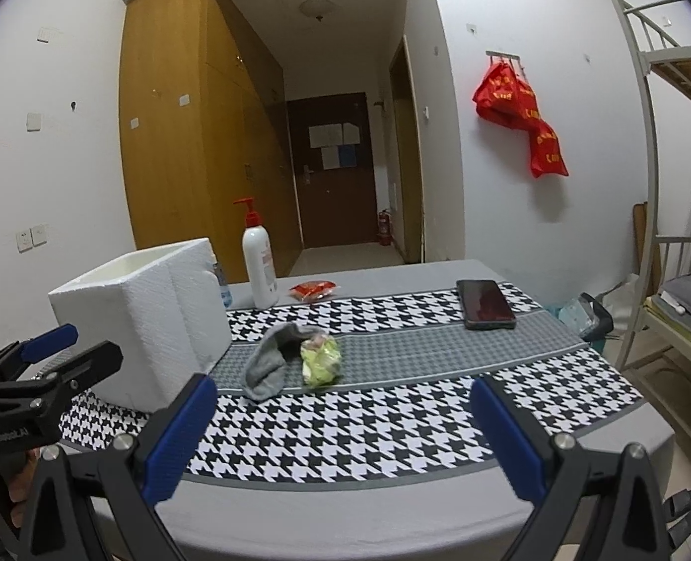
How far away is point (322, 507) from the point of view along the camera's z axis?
0.18 m

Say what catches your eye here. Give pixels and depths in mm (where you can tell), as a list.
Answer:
- table (566, 428)
- grey sock (270, 366): 329 mm
- green packet (321, 359): 325 mm

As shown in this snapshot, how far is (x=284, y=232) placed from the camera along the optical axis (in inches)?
126.10

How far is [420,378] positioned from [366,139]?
12.828 ft

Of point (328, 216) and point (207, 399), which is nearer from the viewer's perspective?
point (207, 399)

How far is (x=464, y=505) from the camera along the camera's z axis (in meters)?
0.16

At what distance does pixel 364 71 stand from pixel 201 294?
4.12m

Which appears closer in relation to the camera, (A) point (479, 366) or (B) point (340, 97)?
(A) point (479, 366)

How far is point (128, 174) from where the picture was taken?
4.577 feet

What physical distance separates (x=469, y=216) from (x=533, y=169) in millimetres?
435

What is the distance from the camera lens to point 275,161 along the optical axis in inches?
115.58

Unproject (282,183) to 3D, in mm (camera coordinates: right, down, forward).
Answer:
(-705, -1094, 3265)

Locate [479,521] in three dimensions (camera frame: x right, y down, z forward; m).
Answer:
(0.095, 0.169, 0.148)

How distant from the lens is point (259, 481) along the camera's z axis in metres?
0.20

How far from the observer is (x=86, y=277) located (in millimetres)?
303

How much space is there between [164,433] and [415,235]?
3040 mm

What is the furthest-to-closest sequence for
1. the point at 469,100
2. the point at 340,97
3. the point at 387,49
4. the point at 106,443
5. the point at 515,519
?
1. the point at 340,97
2. the point at 387,49
3. the point at 469,100
4. the point at 106,443
5. the point at 515,519

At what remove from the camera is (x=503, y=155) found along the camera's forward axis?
1.27 meters
